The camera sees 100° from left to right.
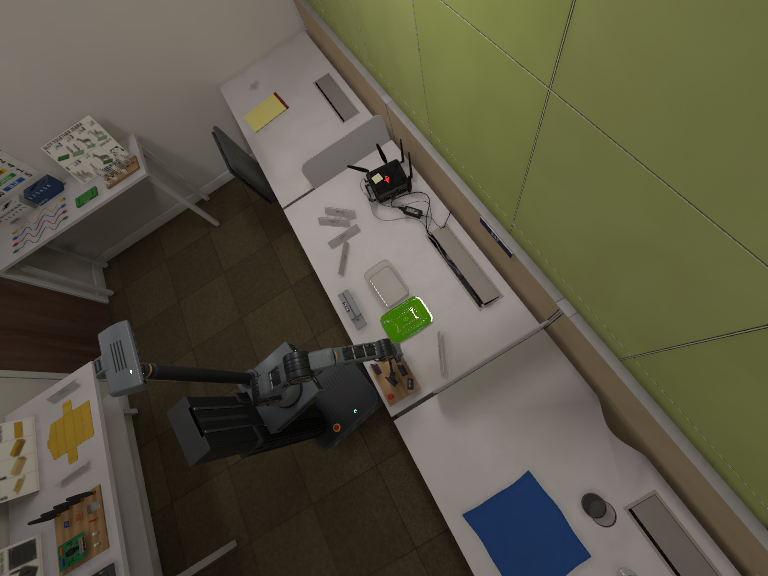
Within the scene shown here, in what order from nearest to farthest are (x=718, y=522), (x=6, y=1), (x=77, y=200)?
(x=718, y=522), (x=6, y=1), (x=77, y=200)

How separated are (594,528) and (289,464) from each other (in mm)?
1825

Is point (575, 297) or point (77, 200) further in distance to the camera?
point (77, 200)

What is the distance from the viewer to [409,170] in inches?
74.21

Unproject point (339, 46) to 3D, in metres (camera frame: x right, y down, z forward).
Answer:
(-0.269, -1.461, 1.959)

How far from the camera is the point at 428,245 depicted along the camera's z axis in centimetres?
171.1

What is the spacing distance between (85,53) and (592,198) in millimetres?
2984

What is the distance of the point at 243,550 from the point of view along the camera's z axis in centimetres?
216.4

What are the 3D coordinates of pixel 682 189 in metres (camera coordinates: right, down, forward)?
(0.526, -0.173, 0.570)

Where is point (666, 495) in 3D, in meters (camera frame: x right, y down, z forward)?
(1.034, 0.759, 1.185)

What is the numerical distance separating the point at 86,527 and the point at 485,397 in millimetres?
2062

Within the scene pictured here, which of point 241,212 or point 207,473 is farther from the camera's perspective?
point 241,212

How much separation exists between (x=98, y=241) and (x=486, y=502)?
12.655 ft

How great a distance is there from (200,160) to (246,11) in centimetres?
125.8

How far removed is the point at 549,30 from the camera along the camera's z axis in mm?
629

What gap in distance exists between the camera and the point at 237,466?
7.700 feet

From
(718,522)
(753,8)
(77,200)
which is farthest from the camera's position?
(77,200)

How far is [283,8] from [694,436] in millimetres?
3295

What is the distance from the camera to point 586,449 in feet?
4.207

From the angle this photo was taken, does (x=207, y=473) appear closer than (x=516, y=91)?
No

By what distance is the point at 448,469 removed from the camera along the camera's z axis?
4.503 feet

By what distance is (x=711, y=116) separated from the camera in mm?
469

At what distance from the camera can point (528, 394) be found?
138.9 centimetres
